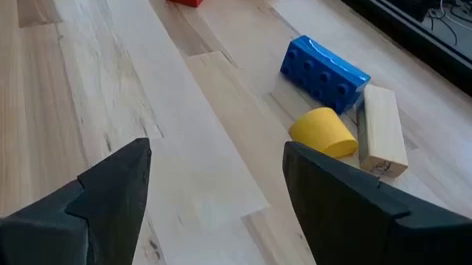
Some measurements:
Query: Is the statement 'the yellow block at (320, 131) is to the left of the gripper, as the camera sees it' true or false?
(A) true
(B) false
Result: B
Query: Which image half, right or left, should the arm drop a lid in so it is on the other side from the blue block at (334, 81)?
(A) right
(B) left
Result: B
Query: To push the blue block at (334, 81) off the nearer of the photo's left and right edges, which side of it do I poke, right or left?
(A) right
(B) left
Result: B
